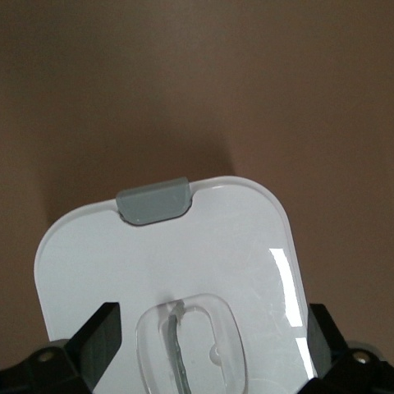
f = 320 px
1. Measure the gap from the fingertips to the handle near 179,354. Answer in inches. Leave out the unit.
6.2
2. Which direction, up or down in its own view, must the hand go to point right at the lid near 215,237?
up
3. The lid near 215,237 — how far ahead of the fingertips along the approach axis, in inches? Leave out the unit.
5.1
